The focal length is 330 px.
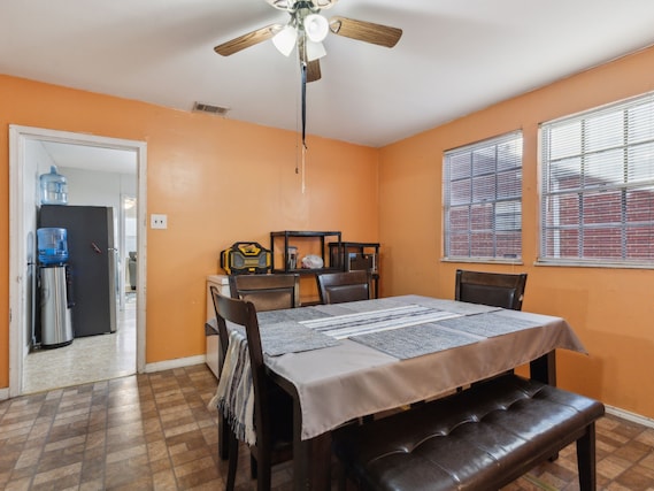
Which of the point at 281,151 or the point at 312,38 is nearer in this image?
the point at 312,38

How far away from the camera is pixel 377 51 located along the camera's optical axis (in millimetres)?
2192

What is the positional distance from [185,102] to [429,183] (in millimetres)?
2598

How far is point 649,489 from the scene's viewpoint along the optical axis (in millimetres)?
1636

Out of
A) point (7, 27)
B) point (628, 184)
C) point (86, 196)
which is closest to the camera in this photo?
point (7, 27)

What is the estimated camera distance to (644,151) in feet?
7.42

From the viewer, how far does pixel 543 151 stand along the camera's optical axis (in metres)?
2.75

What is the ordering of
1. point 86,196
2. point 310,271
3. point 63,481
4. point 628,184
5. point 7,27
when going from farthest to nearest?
point 86,196, point 310,271, point 628,184, point 7,27, point 63,481

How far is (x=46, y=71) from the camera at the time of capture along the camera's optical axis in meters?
2.34

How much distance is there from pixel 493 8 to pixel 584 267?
1.85 m

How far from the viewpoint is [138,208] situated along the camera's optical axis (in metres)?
2.87

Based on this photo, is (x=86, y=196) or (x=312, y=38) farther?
(x=86, y=196)

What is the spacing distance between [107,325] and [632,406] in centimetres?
523

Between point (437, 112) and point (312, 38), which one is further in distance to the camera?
point (437, 112)

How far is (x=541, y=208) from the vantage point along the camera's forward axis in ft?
9.01

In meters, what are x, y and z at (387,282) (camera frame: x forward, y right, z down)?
(4.21, 0.76, 0.47)

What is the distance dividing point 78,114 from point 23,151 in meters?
0.50

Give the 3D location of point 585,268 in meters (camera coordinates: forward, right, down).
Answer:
(2.47, 1.87, 0.17)

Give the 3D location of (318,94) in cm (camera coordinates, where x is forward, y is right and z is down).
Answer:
(281, -8, -129)

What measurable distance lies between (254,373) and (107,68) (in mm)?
2482

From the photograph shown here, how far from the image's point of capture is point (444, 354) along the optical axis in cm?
128

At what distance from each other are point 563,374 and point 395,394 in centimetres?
220

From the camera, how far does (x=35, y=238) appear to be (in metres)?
3.62
